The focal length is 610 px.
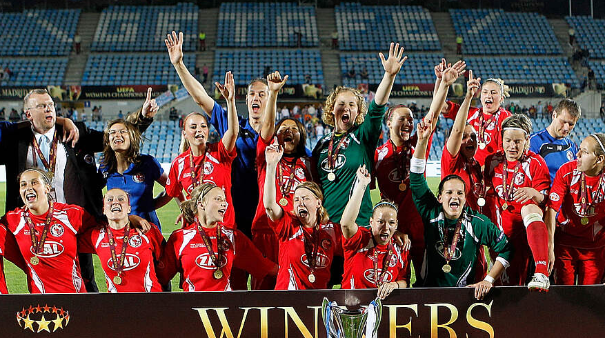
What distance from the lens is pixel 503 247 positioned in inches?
158

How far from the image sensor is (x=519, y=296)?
370 cm

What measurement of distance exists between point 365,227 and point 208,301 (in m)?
1.19

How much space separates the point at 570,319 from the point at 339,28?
33683mm

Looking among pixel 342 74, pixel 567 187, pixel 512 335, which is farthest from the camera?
pixel 342 74

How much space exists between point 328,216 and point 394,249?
2.13 ft

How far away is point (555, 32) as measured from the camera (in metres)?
36.8

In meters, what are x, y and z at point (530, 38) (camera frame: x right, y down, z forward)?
(13.18, -7.51, 35.23)

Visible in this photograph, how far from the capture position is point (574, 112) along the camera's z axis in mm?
4781

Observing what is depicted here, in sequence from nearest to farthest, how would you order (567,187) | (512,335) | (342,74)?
(512,335), (567,187), (342,74)

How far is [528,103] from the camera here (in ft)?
97.9

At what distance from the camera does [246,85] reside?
31003mm

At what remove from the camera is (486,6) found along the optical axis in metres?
39.2

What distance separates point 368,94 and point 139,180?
2610 cm

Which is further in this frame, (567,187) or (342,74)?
(342,74)

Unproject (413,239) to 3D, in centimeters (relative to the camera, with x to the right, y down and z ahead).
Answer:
(82, 52, 444)

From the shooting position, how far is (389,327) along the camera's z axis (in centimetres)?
367

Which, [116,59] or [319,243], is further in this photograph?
[116,59]

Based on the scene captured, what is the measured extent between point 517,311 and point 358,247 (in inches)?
42.4

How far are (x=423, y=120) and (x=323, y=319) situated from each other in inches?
58.7

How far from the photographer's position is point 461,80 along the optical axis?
3115 cm

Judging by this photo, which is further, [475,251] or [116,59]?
[116,59]

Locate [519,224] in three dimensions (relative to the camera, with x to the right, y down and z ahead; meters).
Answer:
(1.65, 0.42, 4.55)
